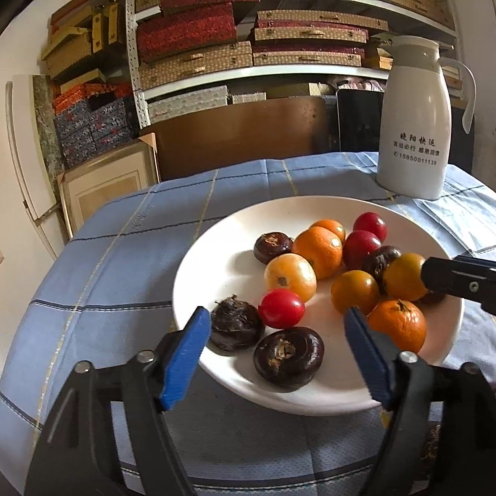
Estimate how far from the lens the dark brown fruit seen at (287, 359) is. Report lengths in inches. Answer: Close to 5.3 in.
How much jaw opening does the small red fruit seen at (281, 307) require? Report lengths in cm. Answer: I'd put it at 2.9 cm.
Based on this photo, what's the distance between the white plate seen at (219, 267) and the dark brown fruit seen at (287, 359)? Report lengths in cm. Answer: That's roughly 12.9 cm.
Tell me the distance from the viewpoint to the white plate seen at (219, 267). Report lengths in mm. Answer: Roughly 234 mm from the viewpoint.
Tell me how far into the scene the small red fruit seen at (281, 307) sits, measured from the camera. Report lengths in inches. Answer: The small red fruit seen at (281, 307) sits about 6.0 in away.
